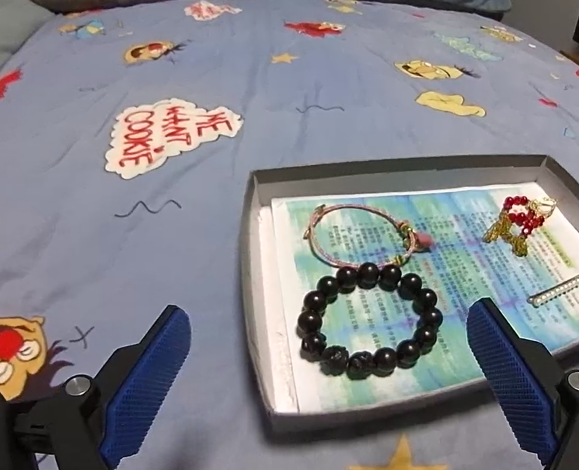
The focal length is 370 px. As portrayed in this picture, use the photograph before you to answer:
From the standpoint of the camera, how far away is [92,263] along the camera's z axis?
25.2cm

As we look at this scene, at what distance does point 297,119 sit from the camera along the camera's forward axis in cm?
40.0

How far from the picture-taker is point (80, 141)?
360 mm

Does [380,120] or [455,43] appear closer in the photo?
[380,120]

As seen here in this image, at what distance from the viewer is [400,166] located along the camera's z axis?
29.4cm

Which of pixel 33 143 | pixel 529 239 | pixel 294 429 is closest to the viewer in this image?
pixel 294 429

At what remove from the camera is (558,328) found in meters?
0.201

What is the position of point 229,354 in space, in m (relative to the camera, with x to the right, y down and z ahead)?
(-0.037, 0.071, 0.208)

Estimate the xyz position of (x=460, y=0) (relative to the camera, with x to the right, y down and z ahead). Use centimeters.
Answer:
(55.9, -78.8, 95.4)

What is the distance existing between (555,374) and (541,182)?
0.322 meters

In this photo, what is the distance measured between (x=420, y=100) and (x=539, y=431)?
0.465 meters

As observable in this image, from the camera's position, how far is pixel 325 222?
28.6cm

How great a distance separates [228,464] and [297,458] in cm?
3.5

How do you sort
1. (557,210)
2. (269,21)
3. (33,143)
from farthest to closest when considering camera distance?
(269,21), (33,143), (557,210)

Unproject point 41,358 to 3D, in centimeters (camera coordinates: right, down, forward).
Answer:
(-16.4, 8.3, 19.1)

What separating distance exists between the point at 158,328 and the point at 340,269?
0.154 meters

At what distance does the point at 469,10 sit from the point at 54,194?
51.16 inches

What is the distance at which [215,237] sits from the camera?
0.898 ft

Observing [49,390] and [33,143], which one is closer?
[49,390]

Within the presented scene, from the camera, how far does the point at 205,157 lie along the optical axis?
344 millimetres

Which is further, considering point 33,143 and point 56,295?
point 33,143

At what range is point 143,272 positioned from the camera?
0.249 meters

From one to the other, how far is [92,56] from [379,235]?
2.011 feet
